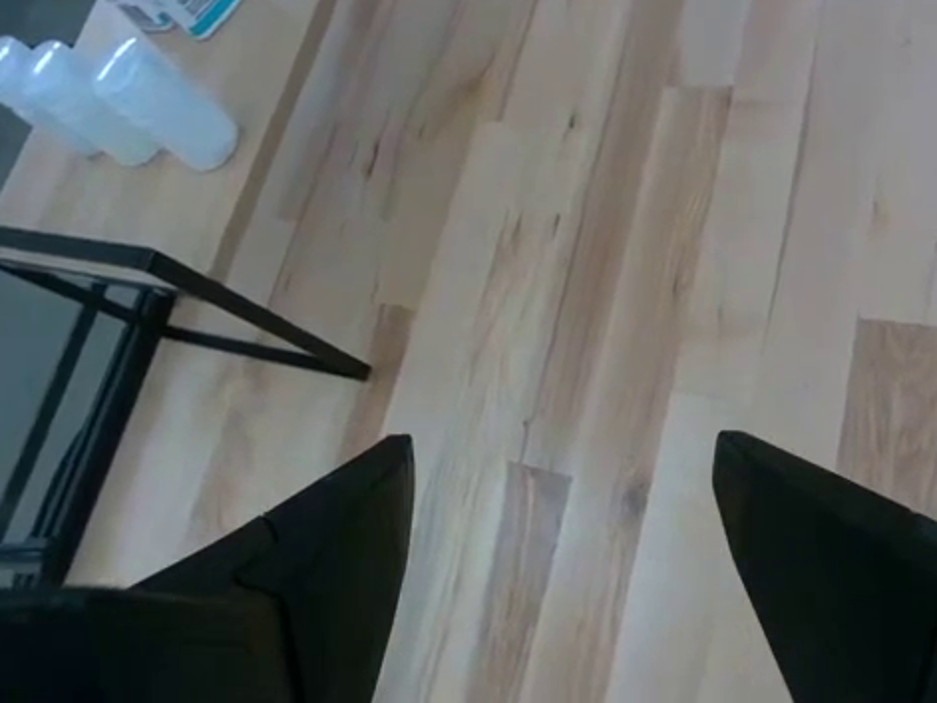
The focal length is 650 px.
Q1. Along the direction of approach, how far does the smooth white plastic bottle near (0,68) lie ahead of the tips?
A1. 25.0 cm.

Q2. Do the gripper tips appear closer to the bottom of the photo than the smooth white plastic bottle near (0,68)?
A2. Yes.

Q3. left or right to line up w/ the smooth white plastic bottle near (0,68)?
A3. Left.

